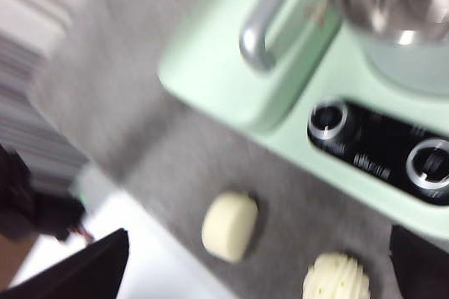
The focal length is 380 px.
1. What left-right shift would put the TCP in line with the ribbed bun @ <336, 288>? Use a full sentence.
In the left-right direction, the ribbed bun @ <336, 288> is displaced from the claw by 60 millimetres to the right.
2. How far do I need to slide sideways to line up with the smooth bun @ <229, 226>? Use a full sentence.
Lining my fingers up with the smooth bun @ <229, 226> takes a sideways move of 29 millimetres to the left.
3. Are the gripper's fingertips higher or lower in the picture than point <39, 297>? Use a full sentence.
The gripper's fingertips are higher in the picture.
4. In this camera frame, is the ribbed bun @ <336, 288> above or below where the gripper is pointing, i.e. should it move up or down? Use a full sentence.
For the fingers to point right at the ribbed bun @ <336, 288>, the wrist-cam view says move down.
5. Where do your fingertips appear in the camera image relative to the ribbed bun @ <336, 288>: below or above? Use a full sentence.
In the camera image, the fingertips are above the ribbed bun @ <336, 288>.
